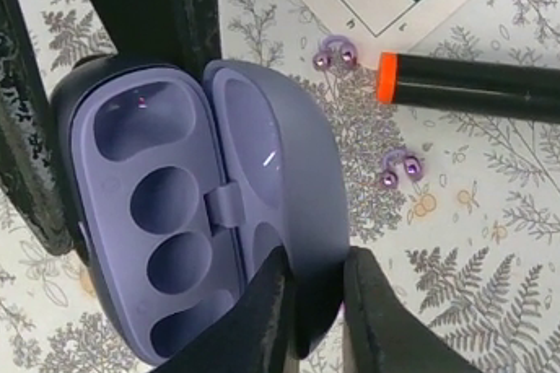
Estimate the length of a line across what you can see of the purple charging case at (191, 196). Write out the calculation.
Real size ~ 4.9 cm
Edges: (78, 222), (340, 164)
Size in pixels = sqrt((340 - 78)**2 + (222 - 164)**2) = 268 px
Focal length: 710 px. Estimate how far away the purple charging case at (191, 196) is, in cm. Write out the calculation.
Depth = focal length * real size / size in pixels = 710 * 4.9 / 268 = 13.0 cm
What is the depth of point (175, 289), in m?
0.14
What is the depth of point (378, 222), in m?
0.46
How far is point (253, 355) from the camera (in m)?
0.09
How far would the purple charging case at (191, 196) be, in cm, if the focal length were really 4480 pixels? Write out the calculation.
Depth = focal length * real size / size in pixels = 4480 * 4.9 / 268 = 81.9 cm
